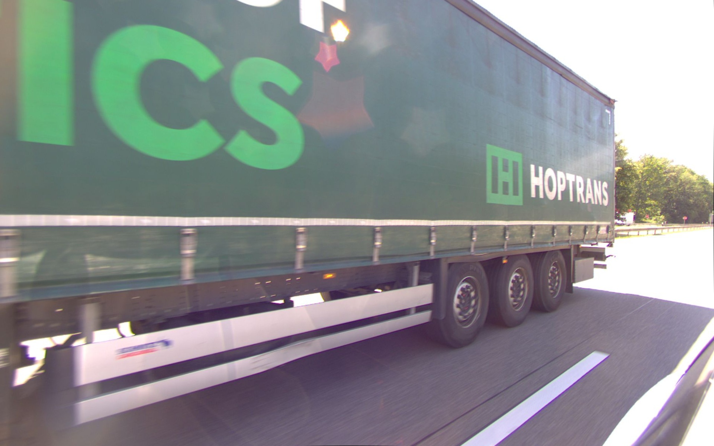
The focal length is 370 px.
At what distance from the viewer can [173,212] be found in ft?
6.70

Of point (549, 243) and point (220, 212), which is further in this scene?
point (549, 243)

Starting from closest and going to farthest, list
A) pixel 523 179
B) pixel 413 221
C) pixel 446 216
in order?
pixel 413 221
pixel 446 216
pixel 523 179

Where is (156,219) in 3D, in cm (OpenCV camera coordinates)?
(-105, 0, 199)

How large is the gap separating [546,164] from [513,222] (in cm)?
129

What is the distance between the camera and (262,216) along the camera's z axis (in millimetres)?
2439

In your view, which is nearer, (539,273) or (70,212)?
(70,212)

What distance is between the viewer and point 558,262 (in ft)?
20.2

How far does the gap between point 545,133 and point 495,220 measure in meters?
2.03

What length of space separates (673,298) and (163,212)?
342 inches

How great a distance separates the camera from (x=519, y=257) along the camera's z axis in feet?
16.8

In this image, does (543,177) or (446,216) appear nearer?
(446,216)

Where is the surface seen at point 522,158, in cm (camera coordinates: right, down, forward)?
(230, -79, 498)

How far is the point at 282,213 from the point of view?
2.50 m

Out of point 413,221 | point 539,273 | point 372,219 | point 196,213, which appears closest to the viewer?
point 196,213

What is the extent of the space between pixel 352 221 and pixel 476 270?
4.55 meters

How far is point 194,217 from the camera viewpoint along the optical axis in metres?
2.13

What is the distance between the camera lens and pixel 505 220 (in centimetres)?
470

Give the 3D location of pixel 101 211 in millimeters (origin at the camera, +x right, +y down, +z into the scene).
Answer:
(-1246, -35, 1834)

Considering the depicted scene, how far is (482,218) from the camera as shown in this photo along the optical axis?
4.33m

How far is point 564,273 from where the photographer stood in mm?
6240

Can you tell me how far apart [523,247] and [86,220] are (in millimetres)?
4845

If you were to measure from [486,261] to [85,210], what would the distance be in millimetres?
5090
